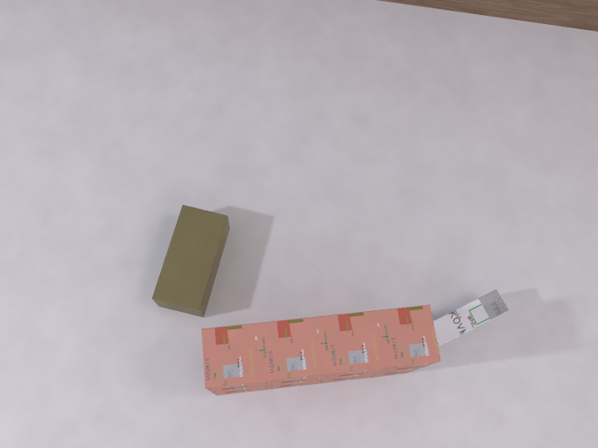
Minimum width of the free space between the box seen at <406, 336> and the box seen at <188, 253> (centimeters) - 4.2 cm
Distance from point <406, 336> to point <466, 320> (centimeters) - 15.3 cm
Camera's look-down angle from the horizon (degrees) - 71°
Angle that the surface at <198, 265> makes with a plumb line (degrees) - 90°
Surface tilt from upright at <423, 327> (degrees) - 90°
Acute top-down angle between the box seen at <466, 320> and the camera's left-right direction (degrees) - 26°
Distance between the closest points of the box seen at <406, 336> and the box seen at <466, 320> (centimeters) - 1.0 cm
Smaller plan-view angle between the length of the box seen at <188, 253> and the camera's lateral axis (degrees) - 77°
